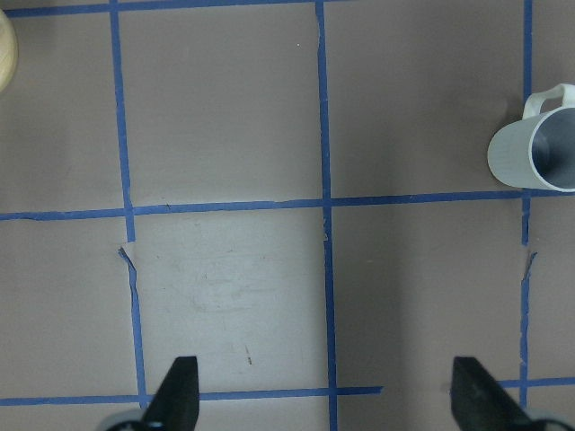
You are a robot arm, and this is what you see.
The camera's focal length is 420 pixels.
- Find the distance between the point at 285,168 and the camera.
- Roughly 50.1 centimeters.
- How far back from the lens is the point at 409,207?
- Roughly 50.4 centimeters.
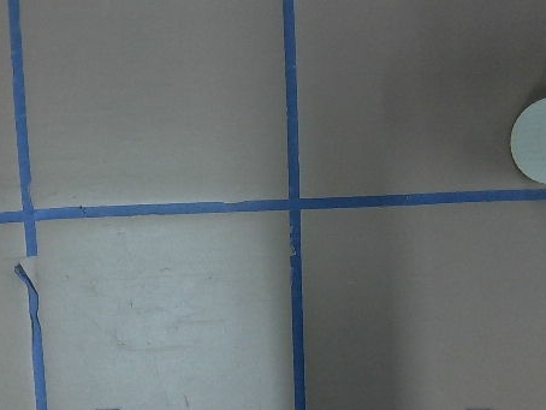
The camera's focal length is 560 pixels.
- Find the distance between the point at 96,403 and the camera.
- Roughly 50.8 centimeters.
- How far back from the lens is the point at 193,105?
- Roughly 49.6 centimeters.
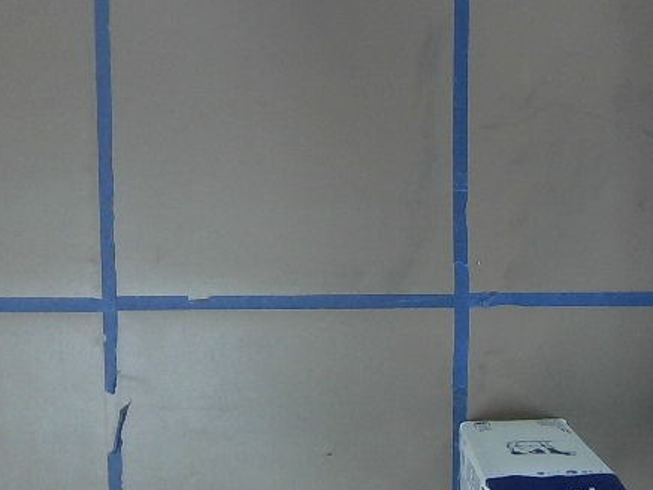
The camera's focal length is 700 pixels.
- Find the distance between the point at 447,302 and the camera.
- Roughly 48.1 centimeters.
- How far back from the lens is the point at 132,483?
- Roughly 50.6 centimeters.
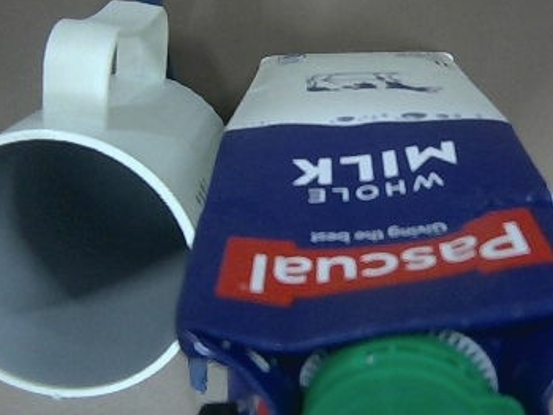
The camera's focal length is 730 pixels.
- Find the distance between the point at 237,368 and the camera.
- Roughly 11.8 centimeters.
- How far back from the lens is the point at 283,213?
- Roughly 14.9 centimeters.
